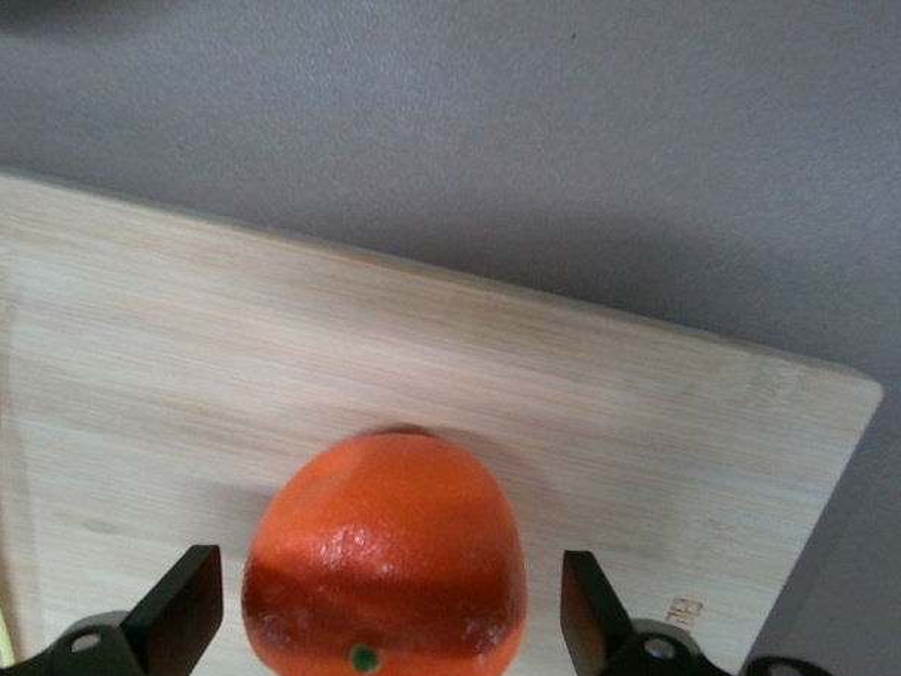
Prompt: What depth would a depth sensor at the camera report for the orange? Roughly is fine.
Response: It's roughly 5 in from the lens.

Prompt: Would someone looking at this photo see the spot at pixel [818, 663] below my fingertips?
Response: Yes.

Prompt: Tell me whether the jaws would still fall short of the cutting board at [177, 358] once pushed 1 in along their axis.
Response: no

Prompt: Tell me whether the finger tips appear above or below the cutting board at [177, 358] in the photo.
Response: The finger tips appear below the cutting board at [177, 358] in the photo.

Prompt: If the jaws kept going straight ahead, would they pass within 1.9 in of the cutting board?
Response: no

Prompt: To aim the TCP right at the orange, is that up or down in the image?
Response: Up, as the camera sees it.

